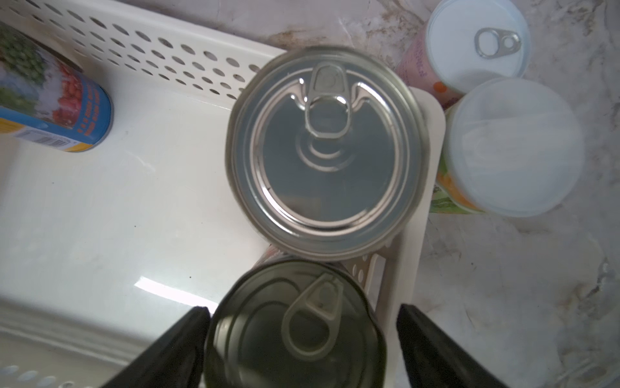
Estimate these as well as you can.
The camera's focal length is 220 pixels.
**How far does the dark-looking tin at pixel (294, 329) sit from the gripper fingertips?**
9 mm.

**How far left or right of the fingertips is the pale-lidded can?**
Right 113 mm.

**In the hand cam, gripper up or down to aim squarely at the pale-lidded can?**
Up.

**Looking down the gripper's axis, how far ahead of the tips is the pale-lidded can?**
59 mm.

